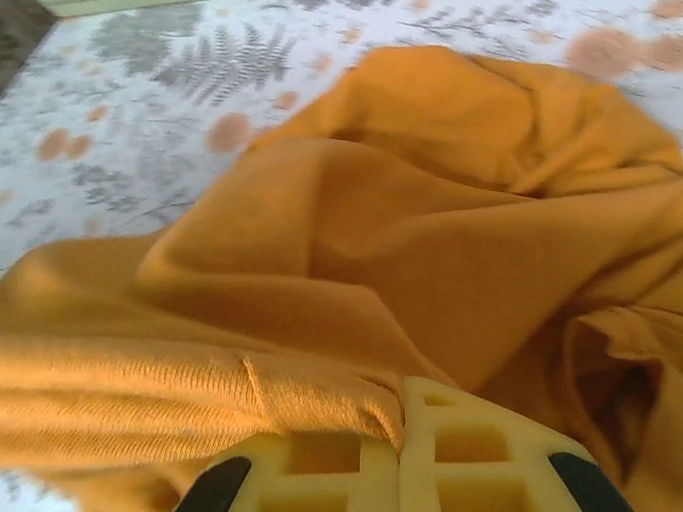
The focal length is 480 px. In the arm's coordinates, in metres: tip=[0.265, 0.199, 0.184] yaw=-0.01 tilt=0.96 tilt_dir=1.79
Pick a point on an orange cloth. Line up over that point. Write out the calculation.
Orange cloth: at (481, 225)
Going straight down, the gripper lands at: (398, 400)
Gap right in the image ≈ 0.011 m
Gap up in the image ≈ 0.081 m
Image right, in the arm's axes = (cos(yaw), sin(yaw)) = (cos(-0.01), sin(-0.01)) = (1.000, -0.010)
Image up, in the arm's axes = (-sin(yaw), cos(yaw)) = (0.010, 1.000)
Move = gap right × image right + gap up × image up = 0.011 × (1.000, -0.010) + 0.081 × (0.010, 1.000) = (0.012, 0.081) m
Target = tip + move = (0.265, 0.199) + (0.012, 0.081) = (0.277, 0.280) m
Distance to move = √(0.012² + 0.081²) = 0.082 m
Lined up before moving (within 0.02 m)? 0.082 ≥ 0.02, so no
